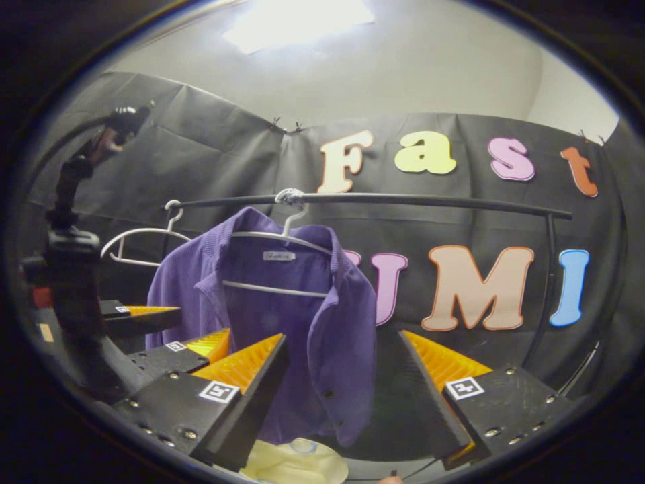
<question>How far away does point [180, 253] sit from the point where this was shot (inches)? Number only.</question>
<answer>10.4</answer>
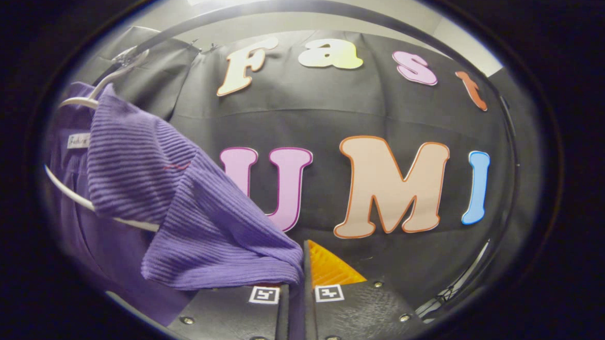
<question>How far away does point [252, 199] sit from the point where this was shot (inches)? Number only.</question>
<answer>18.3</answer>
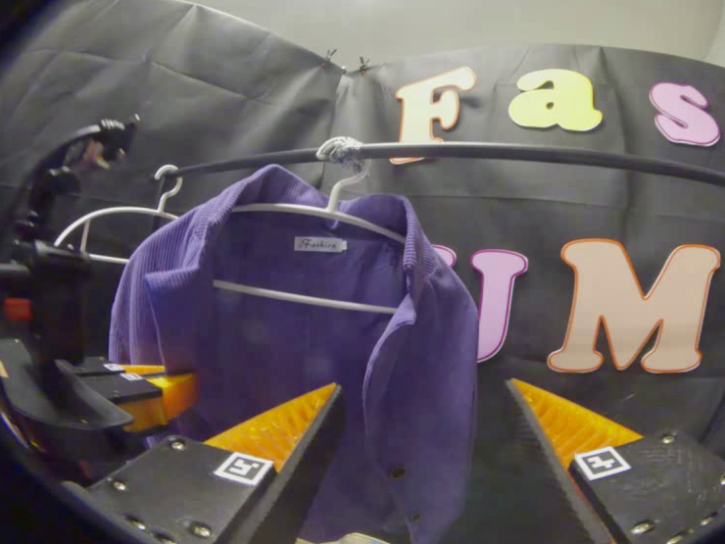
<question>How far away does point [634, 405] sit from the point where this was shot (inches)? Number only.</question>
<answer>15.6</answer>
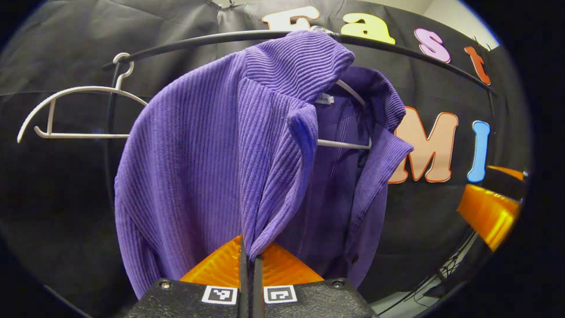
<question>How far away does point [303, 80] sit from the point where this was shot (inches)? Number only.</question>
<answer>4.2</answer>
